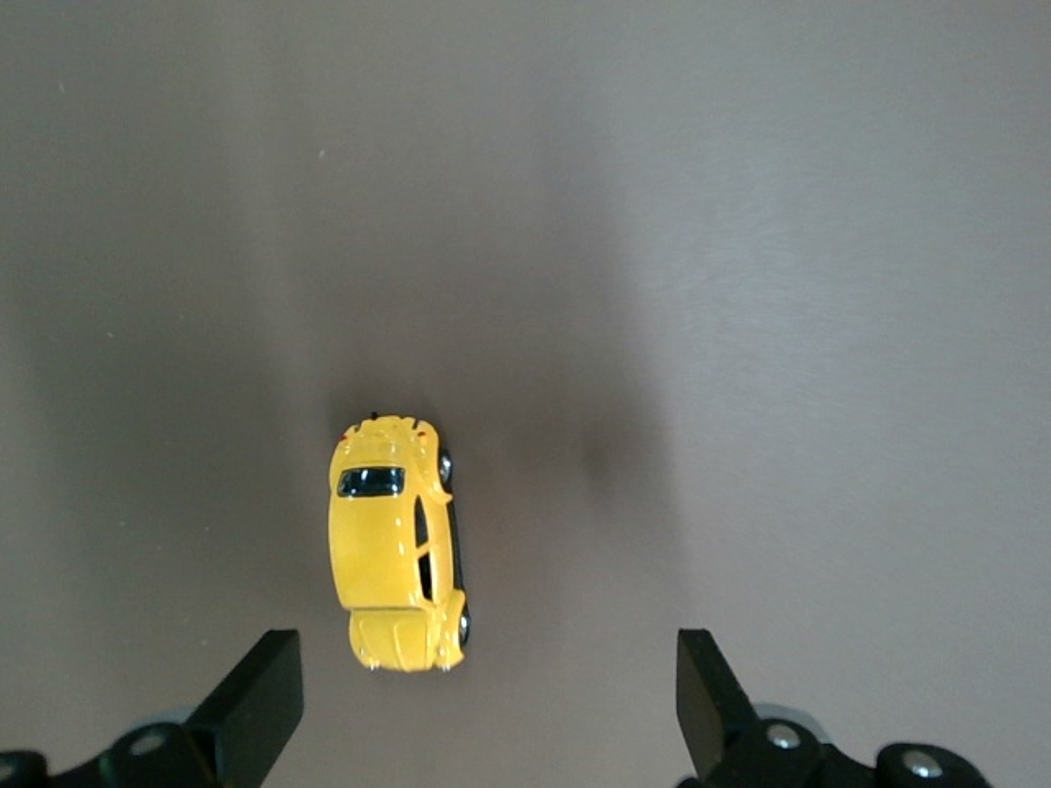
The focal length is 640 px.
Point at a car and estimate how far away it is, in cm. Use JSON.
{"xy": [396, 549], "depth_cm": 23.1}
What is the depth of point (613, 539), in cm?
25.5
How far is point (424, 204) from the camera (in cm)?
24.5
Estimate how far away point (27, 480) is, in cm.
29.3
